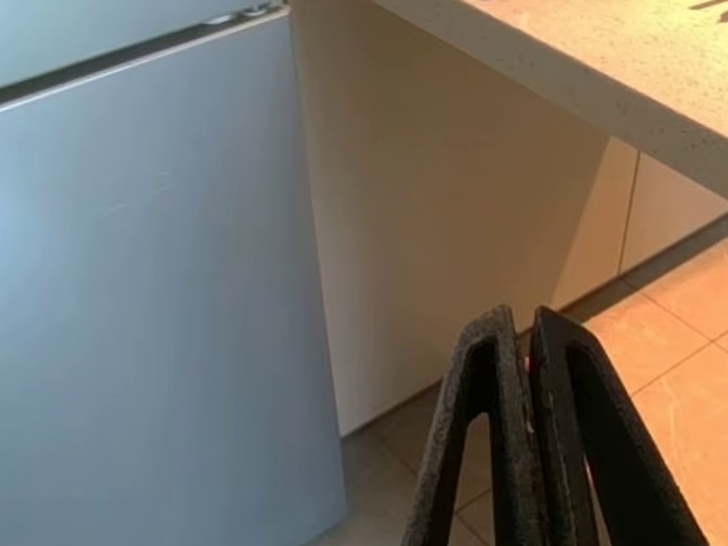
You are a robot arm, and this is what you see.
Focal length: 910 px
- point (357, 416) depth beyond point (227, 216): 407 millimetres
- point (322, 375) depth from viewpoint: 1120 millimetres
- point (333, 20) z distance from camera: 961 millimetres
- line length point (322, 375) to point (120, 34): 491 millimetres
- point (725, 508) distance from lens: 1302 millimetres
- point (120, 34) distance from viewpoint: 766 millimetres
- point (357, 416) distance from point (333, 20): 588 millimetres
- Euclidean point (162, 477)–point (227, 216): 324 millimetres
